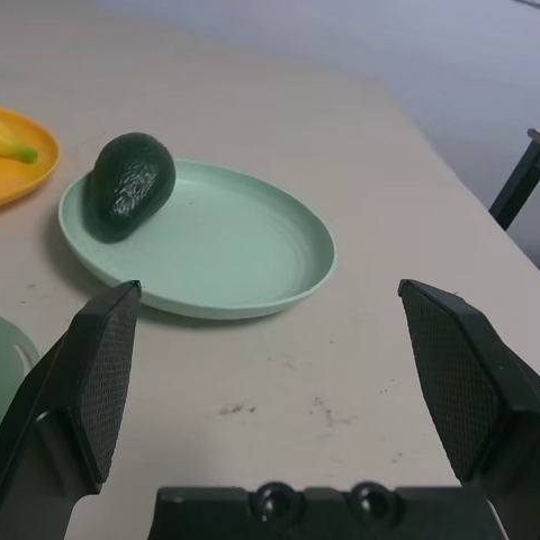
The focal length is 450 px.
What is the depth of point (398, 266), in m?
0.363
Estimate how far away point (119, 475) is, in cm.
18.0
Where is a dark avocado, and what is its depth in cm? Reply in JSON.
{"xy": [131, 186], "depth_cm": 27.9}
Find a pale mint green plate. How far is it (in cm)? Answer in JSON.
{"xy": [228, 249], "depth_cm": 31.7}
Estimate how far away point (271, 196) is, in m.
0.369
